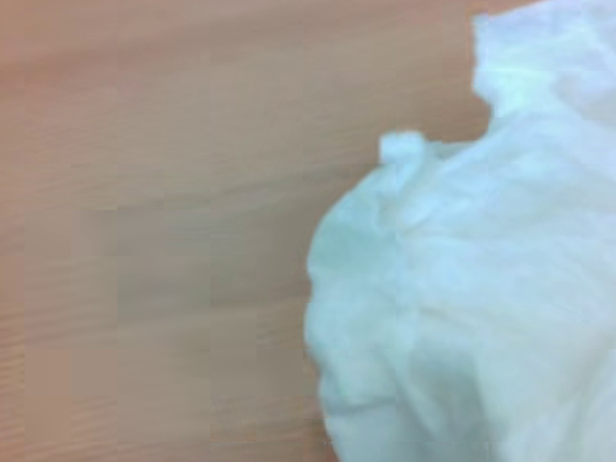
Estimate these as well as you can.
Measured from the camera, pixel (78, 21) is 298 millimetres away.
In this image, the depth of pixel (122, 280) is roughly 300 millimetres.
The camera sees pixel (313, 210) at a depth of 296 millimetres.
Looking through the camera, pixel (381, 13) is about 293 millimetres away.
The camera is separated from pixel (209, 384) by 300 millimetres.
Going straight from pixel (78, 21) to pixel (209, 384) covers 132 millimetres.
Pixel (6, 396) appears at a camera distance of 303 millimetres.
